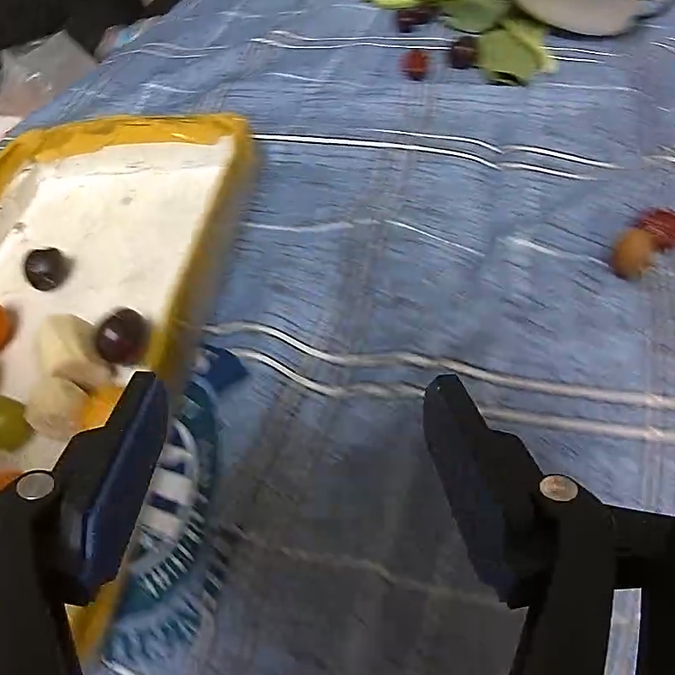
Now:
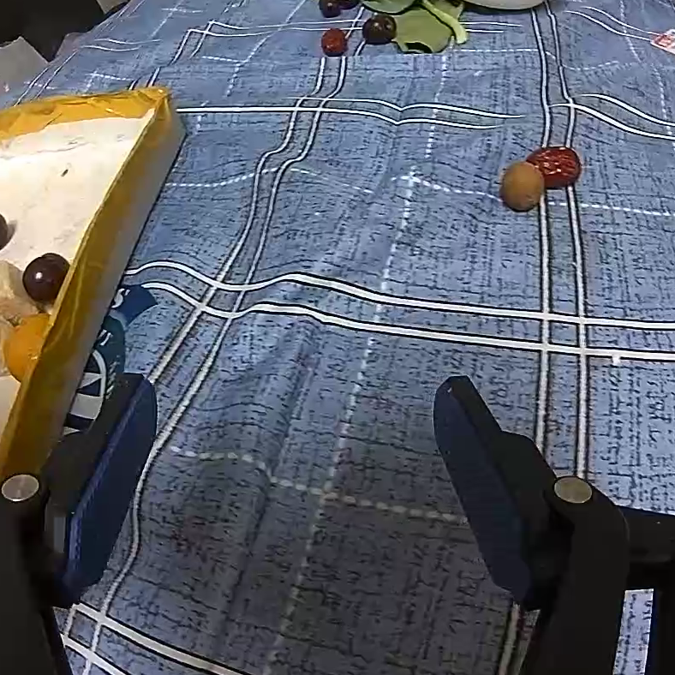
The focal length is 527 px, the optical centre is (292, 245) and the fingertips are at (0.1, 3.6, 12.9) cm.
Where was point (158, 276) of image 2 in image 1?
[247, 342]
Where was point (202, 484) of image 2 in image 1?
[318, 587]
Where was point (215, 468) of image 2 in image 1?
[331, 571]
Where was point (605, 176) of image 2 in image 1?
out of view
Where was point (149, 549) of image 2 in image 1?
[263, 656]
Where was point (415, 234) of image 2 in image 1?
[526, 306]
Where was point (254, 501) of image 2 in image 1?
[372, 604]
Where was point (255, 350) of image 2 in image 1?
[366, 437]
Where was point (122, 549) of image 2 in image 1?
[232, 655]
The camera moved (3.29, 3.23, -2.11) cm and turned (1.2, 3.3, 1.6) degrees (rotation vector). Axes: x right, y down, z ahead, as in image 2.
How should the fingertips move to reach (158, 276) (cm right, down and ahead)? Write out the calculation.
Same point in image 1: (247, 342)
Lens distortion: small
Corrected for the turn = (247, 342) rotated by (-1.2, -3.3, -1.6) degrees = (219, 356)
Disparity in y = 356 - 276 = 80 px
Pixels from centre = 356 - 245 = 111 px
Depth = (focal length * move down - pixels from centre * move ahead) / disparity = (527 * 3.23 - 111 * (-2.11)) / 80 = (1702.21 - (-234.21)) / 80 = 1936.42 / 80 = 24.2 cm
Right of the camera: about -6.3 cm
Down from the camera: about 1.5 cm
From the fingertips = (right, down, depth) - fingertips = (-6.3, 1.5, 24.2) - (0.1, 3.6, 12.9) = (-6.4, -2.1, 11.3) cm
Between the fingers? no
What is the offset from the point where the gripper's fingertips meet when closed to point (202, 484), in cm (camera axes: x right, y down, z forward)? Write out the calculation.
Same point in image 1: (318, 587)
Lens distortion: too large to triangulate
Estimated depth: about 15.8 cm
Right of the camera: about -2.9 cm
Down from the camera: about 7.8 cm
From the fingertips = (right, down, depth) - fingertips = (-2.9, 7.8, 15.8) - (0.1, 3.6, 12.9) = (-3.0, 4.2, 2.9) cm
Between the fingers? no
